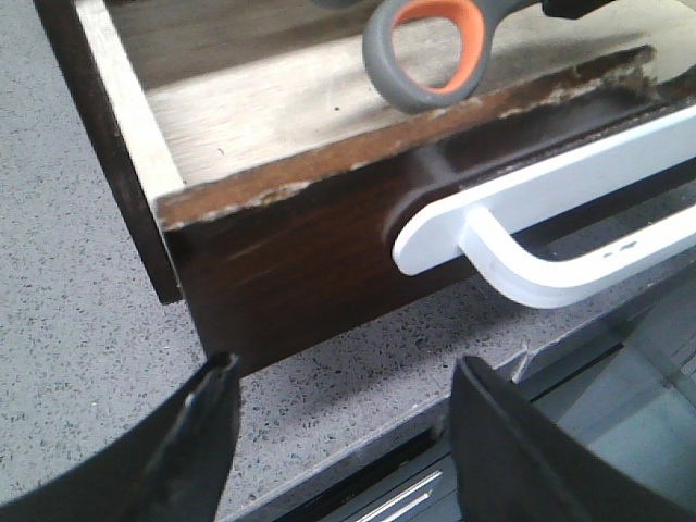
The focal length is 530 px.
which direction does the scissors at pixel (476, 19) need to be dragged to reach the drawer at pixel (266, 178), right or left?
left

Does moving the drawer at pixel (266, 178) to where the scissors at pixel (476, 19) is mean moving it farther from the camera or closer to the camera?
farther

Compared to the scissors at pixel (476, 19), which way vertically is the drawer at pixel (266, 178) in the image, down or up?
down

